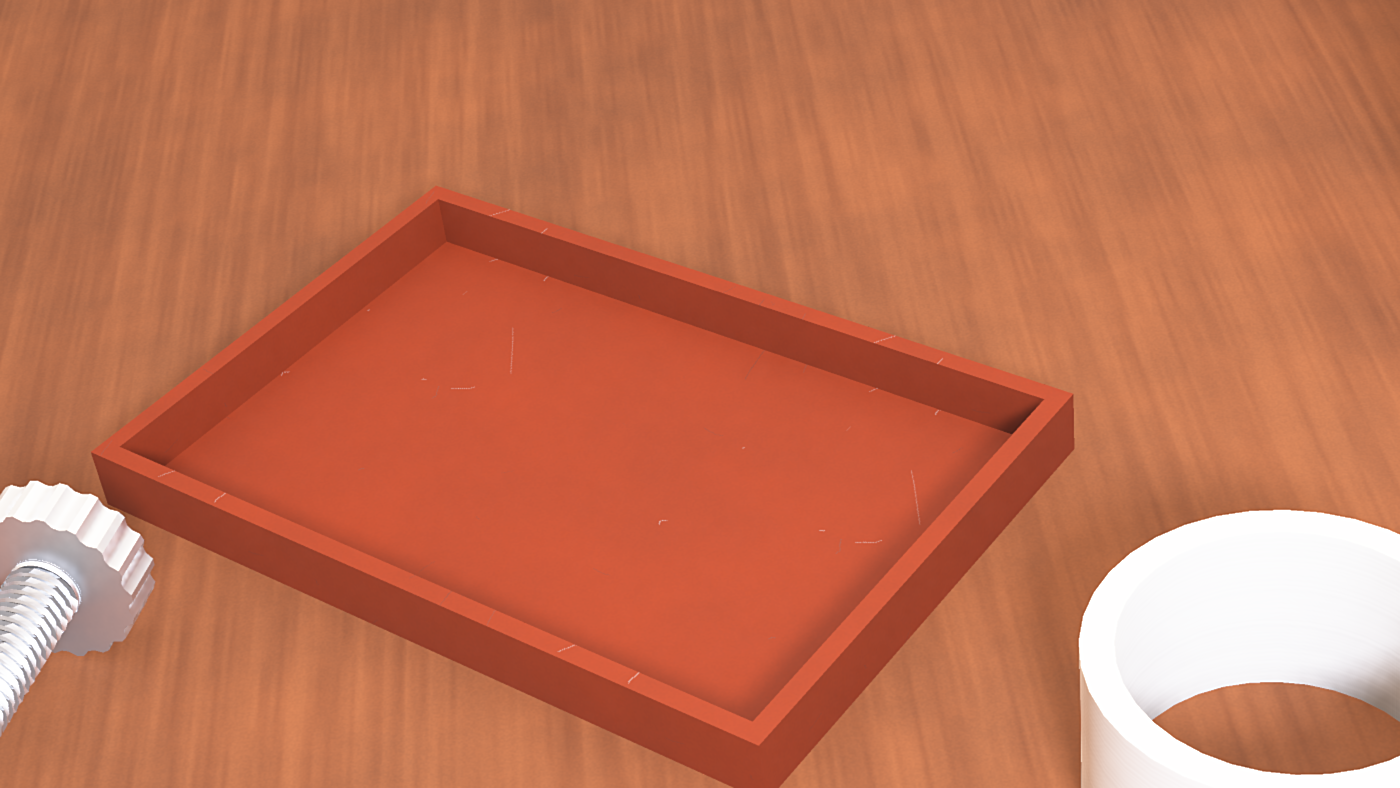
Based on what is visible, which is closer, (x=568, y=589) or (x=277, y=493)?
(x=568, y=589)

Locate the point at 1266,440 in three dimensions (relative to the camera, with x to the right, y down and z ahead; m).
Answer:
(0.153, 0.013, 0.676)

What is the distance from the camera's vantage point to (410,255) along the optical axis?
2.544ft

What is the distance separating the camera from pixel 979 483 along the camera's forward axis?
2.115ft

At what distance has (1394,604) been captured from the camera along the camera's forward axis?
1.877ft

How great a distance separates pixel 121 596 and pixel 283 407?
0.105 metres

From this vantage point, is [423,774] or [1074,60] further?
[1074,60]

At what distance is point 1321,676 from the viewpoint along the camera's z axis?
0.599m

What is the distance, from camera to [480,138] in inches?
33.11

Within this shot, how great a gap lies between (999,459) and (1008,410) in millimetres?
32

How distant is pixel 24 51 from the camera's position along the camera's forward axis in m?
0.923

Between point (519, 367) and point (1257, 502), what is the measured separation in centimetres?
21.5

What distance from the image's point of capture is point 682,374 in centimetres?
72.1

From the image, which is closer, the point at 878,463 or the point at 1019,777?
the point at 1019,777

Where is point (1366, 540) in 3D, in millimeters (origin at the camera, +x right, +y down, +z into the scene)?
(152, 33, 570)

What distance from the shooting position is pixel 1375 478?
2.162ft

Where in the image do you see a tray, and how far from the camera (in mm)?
(598, 476), 688 mm

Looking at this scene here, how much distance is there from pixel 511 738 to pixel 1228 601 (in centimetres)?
17.6
